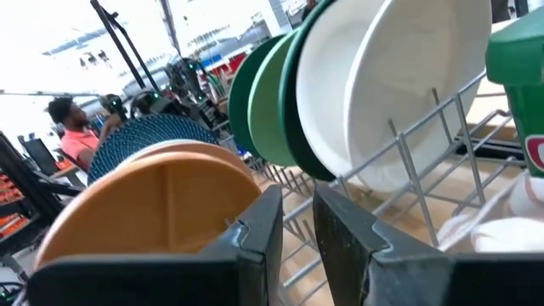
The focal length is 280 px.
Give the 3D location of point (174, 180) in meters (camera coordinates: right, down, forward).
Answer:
(-0.078, 0.023, 0.226)

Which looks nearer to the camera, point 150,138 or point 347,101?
point 347,101

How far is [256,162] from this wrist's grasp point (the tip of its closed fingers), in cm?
53.3

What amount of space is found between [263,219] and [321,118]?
0.22m

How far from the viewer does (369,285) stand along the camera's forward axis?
2.44 inches

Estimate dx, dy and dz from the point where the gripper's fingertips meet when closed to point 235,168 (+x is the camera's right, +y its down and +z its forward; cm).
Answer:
(-4.0, -0.5, 12.9)

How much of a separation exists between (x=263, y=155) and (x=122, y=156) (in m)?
0.24

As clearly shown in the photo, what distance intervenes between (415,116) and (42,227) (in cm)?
83.1

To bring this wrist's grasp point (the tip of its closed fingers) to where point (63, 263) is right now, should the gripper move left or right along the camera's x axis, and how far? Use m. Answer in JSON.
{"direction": "left", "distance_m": 0.036}

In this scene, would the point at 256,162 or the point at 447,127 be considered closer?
the point at 447,127

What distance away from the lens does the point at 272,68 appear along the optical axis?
40.6 centimetres

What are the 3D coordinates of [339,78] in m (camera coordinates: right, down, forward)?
(0.069, -0.074, 0.276)

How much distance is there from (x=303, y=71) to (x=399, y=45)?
90 millimetres

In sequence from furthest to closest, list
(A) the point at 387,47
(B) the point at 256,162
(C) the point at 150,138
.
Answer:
1. (B) the point at 256,162
2. (C) the point at 150,138
3. (A) the point at 387,47

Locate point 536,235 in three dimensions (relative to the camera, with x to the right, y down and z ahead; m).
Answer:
(0.167, 0.052, 0.171)

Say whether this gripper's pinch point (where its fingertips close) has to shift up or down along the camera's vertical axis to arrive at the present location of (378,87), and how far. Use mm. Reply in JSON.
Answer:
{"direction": "up", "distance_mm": 80}

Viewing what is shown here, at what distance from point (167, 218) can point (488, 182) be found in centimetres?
31.4

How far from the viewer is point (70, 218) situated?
0.19 meters

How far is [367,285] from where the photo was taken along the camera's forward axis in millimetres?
63

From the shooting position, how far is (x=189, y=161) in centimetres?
22.1

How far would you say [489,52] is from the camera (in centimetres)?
18.3

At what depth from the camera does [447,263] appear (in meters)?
0.04

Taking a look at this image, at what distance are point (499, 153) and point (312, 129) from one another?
9.49 inches

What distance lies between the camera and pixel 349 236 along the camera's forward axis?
70 mm

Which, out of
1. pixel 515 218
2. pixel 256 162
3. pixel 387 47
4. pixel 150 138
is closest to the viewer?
pixel 515 218

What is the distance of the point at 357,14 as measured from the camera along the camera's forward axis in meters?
0.27

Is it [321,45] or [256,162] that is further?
[256,162]
